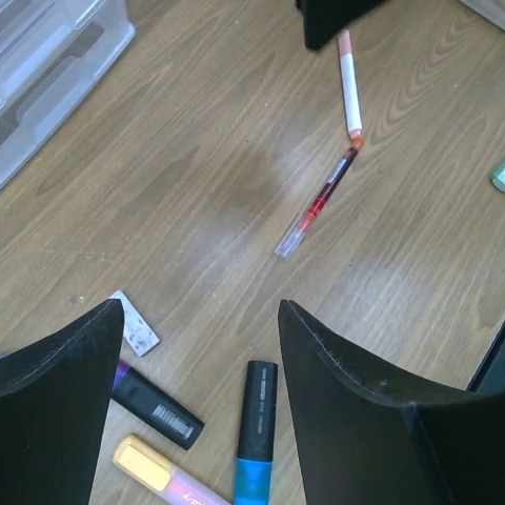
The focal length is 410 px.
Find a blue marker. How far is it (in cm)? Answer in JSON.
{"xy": [258, 423], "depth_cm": 31.3}
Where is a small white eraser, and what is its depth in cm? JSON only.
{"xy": [138, 334], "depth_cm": 32.9}
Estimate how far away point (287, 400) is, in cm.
33.3
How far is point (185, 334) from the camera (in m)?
0.342
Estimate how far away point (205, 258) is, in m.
0.360
